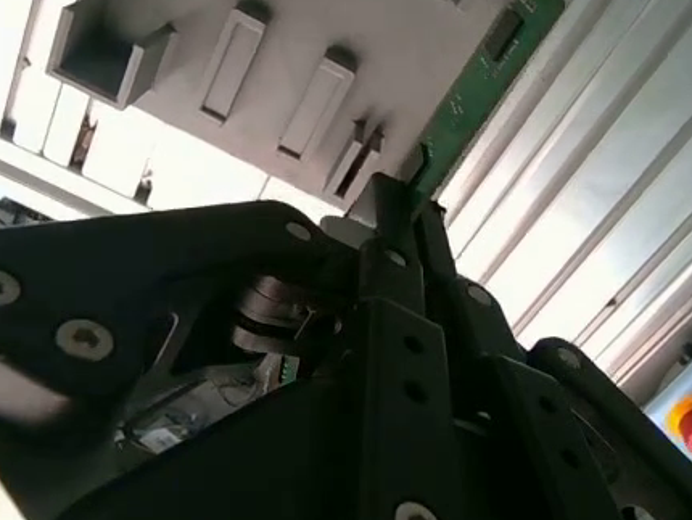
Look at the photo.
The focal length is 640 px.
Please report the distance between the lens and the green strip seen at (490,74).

Approx. 15.8 centimeters

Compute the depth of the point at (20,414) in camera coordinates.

Approx. 7.1 centimeters

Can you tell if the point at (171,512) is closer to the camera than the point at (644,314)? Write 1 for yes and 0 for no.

1

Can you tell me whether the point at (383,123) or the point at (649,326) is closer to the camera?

The point at (383,123)

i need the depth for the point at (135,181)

Approx. 36.4 centimeters

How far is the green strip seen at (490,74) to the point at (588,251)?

Approx. 23.8 centimeters

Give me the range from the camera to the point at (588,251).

Approx. 36.8 centimeters

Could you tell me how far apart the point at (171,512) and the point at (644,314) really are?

Approx. 38.3 centimeters

